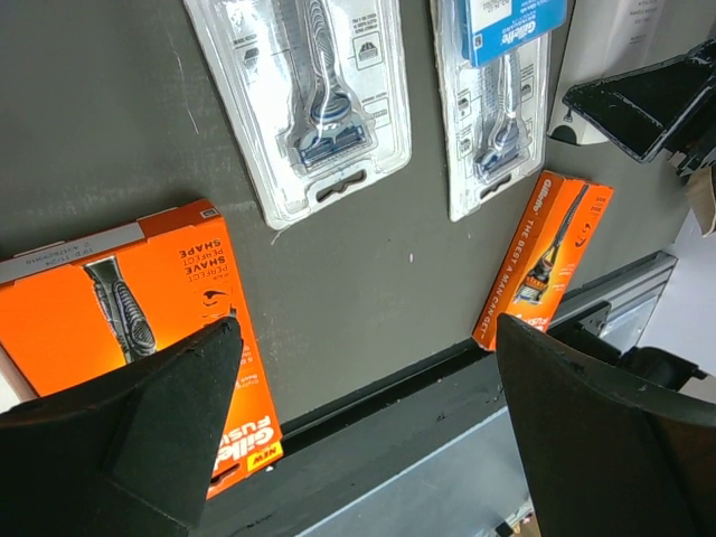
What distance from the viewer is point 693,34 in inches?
16.43

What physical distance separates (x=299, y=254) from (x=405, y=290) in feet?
0.360

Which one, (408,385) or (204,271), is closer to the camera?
(204,271)

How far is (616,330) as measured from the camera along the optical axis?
71.8cm

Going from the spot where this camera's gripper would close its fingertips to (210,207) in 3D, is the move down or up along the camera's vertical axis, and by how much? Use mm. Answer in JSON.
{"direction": "up", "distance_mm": 49}

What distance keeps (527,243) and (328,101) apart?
243 mm

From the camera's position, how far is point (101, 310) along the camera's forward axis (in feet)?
0.627

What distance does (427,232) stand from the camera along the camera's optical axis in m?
0.329

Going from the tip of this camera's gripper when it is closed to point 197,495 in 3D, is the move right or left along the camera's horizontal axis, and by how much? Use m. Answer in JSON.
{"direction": "left", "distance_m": 0.044}

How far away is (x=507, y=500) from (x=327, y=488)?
1.715 feet

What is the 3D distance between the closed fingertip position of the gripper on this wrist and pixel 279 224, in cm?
11.9

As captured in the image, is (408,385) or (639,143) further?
(408,385)

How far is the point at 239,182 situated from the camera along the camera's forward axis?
0.226 metres

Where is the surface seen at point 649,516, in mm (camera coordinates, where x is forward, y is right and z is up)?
(69, 46, -39)

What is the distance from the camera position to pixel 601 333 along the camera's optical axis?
0.680 meters

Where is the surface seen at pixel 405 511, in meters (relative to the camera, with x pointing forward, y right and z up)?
(0.543, 0.052, -0.304)

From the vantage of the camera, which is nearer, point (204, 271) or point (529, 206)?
point (204, 271)

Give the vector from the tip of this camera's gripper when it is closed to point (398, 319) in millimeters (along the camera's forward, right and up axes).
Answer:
(211, 28, -22)

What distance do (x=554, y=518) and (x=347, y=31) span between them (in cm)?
21.9

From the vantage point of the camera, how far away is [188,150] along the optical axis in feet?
0.668

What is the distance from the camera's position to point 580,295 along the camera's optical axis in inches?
22.47

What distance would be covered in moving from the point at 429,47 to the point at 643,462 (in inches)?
9.63

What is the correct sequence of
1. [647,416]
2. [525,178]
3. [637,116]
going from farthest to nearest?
[525,178] > [637,116] > [647,416]

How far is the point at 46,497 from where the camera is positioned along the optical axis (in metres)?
0.063

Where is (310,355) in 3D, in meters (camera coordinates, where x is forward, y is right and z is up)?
(0.319, -0.039, -0.063)

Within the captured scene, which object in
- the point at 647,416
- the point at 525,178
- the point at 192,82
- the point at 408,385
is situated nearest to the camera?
the point at 647,416

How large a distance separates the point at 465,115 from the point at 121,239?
0.725ft
